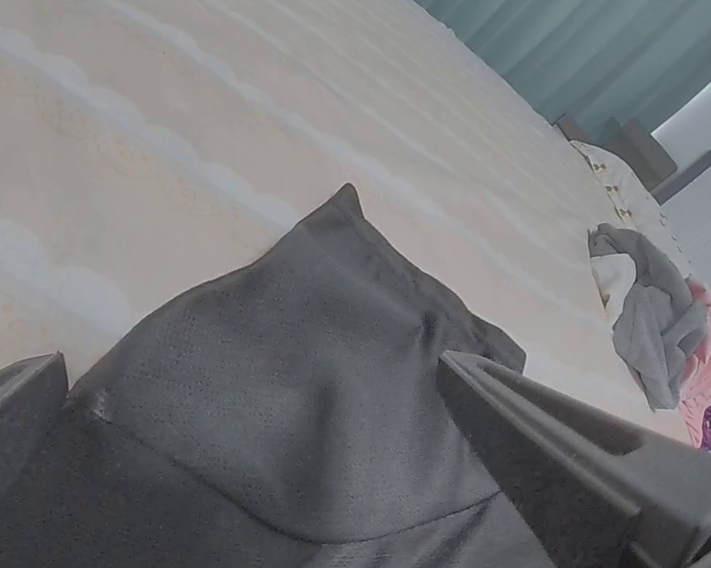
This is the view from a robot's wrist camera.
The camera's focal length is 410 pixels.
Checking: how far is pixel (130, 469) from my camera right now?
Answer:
9.4 cm
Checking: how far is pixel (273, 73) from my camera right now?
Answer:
23.2 cm
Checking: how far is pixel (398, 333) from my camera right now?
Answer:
17.7 cm
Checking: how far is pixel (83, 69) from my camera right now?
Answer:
13.1 cm
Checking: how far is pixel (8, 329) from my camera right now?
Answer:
8.6 cm
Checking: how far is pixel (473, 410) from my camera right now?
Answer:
9.5 cm
